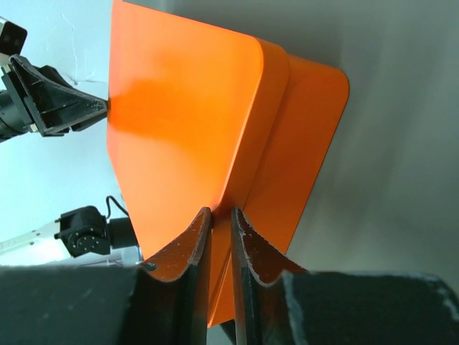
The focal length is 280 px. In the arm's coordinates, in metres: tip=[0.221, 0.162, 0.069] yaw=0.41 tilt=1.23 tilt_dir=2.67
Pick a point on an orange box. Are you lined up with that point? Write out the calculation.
Orange box: pixel (224, 120)
Where the gripper would land if lowered straight down: (268, 208)
Error right in the picture ≈ 0.008 m, after correcting for the viewing angle (in raw pixels, the point is left of the landing spot)
Error up in the picture ≈ 0.048 m
Picture right, in the arm's axes = (cos(yaw), sin(yaw)) = (cos(0.41), sin(0.41)) = (0.917, 0.399)
Picture up, in the arm's axes = (-sin(yaw), cos(yaw)) = (-0.399, 0.917)
Move = error right * picture right + error up * picture up = 0.008 * (0.917, 0.399) + 0.048 * (-0.399, 0.917) = (-0.012, 0.047) m
Target = tip + move = (0.221, 0.162) + (-0.012, 0.047) = (0.209, 0.209) m
Length of the move = sqrt((-0.012)^2 + 0.047^2) = 0.049 m
Lined up (within 0.02 m)? 0.049 >= 0.02, so no
